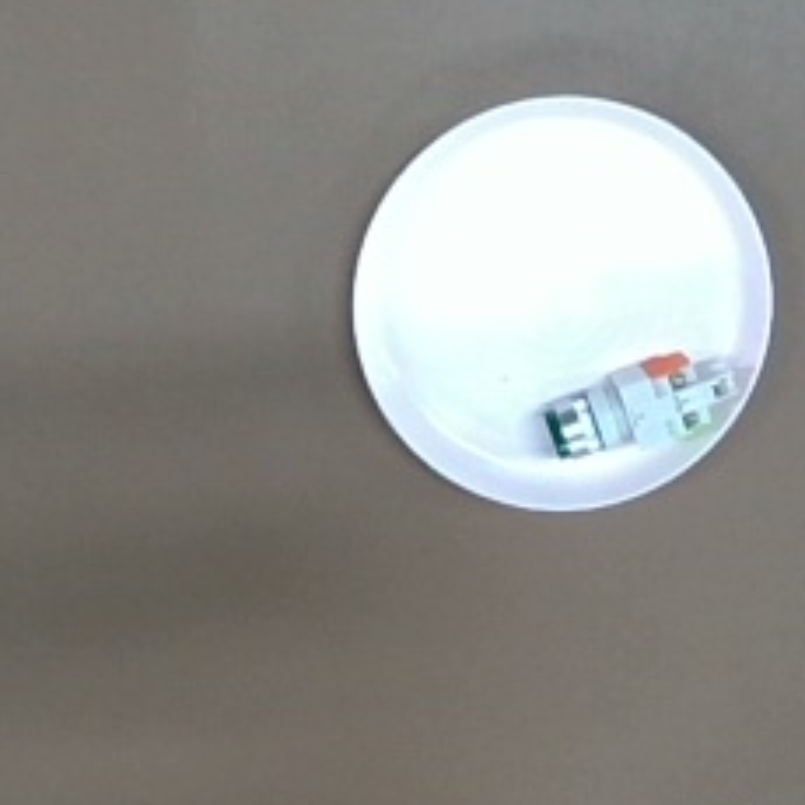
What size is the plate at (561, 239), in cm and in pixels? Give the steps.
True size: about 18.5 cm
Edges: (355, 304), (771, 304)
Size in the image = 771 - 355 = 416 px
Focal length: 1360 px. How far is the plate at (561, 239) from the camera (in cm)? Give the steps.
Depth = focal length * true size / size in the image = 1360 * 18.5 / 416 = 60.5 cm
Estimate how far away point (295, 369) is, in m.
0.628
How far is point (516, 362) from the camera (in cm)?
61.8
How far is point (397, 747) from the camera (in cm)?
65.3
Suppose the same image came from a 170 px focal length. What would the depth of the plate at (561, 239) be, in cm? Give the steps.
Depth = focal length * true size / size in the image = 170 * 18.5 / 416 = 7.6 cm
